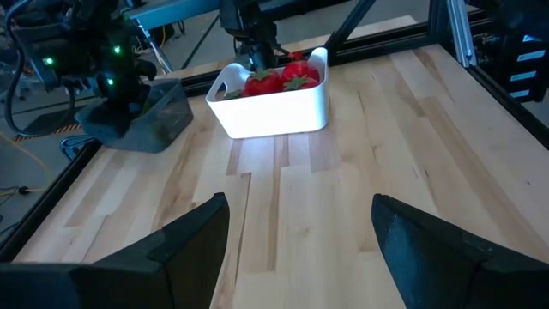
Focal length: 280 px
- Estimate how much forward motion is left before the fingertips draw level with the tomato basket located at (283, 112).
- Roughly 328 mm.
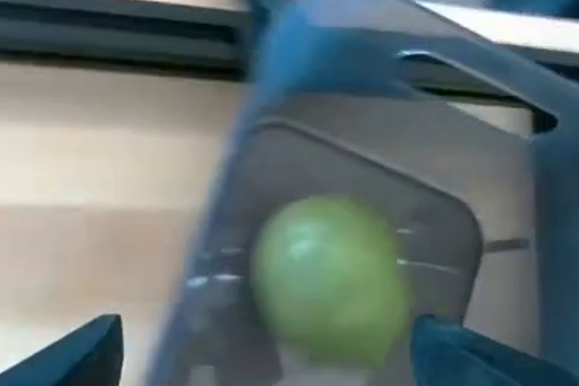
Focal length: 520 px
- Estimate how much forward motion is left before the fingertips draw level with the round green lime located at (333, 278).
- Roughly 63 mm.
